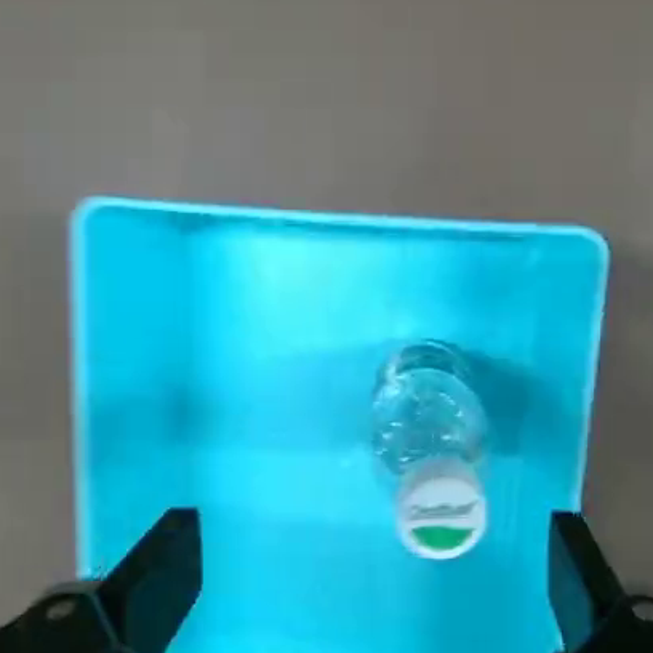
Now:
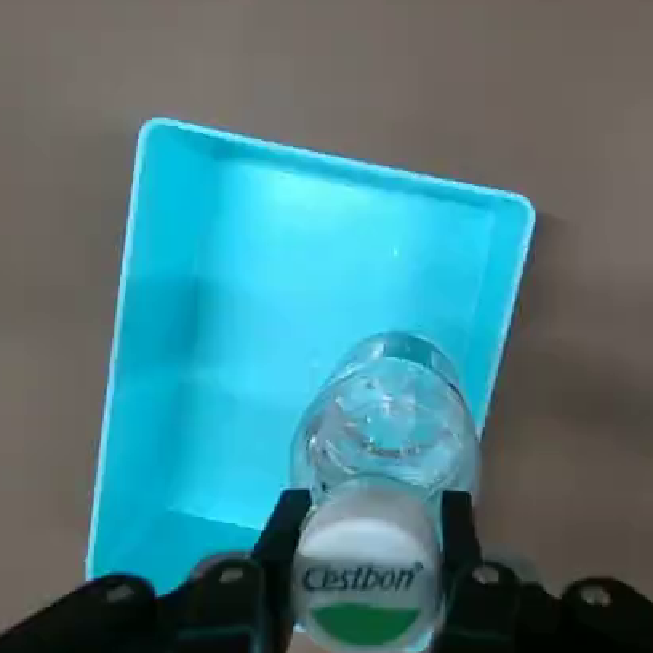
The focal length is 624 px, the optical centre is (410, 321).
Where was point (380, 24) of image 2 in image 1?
[361, 35]
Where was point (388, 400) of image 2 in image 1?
moved
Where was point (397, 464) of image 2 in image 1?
moved
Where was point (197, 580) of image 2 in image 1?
on the gripper
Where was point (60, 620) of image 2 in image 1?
on the gripper
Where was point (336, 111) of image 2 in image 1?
[323, 150]
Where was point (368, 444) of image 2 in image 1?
moved
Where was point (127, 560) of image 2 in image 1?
out of view
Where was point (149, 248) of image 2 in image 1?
[110, 365]
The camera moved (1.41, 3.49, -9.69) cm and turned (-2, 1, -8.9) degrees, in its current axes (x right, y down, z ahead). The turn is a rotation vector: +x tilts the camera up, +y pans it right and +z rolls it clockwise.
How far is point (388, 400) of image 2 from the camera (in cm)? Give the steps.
Match in image 1: it moved, so can't triangulate
Depth ≈ 17.7 cm
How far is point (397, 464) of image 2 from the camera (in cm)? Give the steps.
Match in image 1: it moved, so can't triangulate
Depth ≈ 15.9 cm
